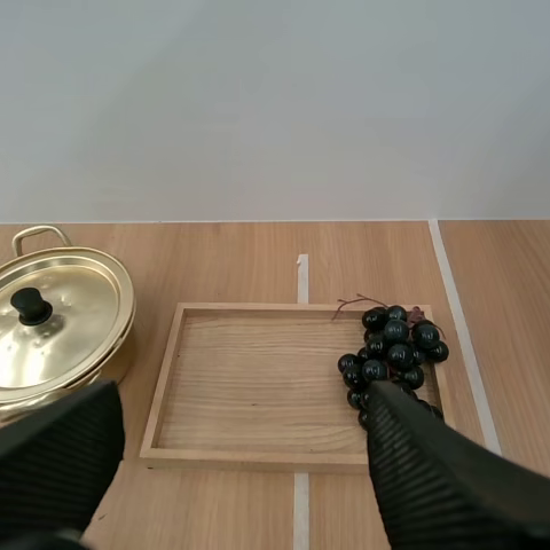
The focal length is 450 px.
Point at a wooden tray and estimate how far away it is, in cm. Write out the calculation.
Pixel: (251, 394)
Endpoints: (253, 469), (256, 304)
Apparent size = √((256 - 253)² + (469 - 304)²) = 165 px
Real size ≈ 16.1 cm
Depth = focal length × real size / apparent size = 450 × 16.1 / 165 = 43.9 cm
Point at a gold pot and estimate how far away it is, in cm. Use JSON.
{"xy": [40, 329], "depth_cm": 38.5}
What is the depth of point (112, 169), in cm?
52.0
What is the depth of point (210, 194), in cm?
54.6
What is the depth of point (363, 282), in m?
0.506
